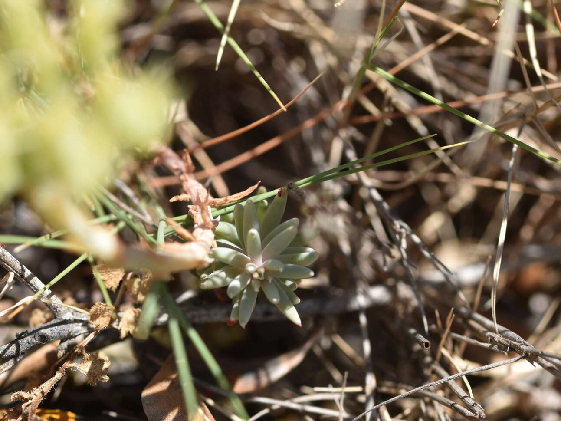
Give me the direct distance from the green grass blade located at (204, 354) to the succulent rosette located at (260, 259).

1.1 inches

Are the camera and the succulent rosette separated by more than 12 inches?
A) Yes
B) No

B)

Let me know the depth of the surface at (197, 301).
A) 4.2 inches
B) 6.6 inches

B)

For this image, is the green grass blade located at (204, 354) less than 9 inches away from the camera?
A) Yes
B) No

A)

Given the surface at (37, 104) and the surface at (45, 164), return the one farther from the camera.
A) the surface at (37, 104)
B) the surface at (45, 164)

A)

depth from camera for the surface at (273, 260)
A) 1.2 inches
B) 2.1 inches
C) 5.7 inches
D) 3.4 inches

C)

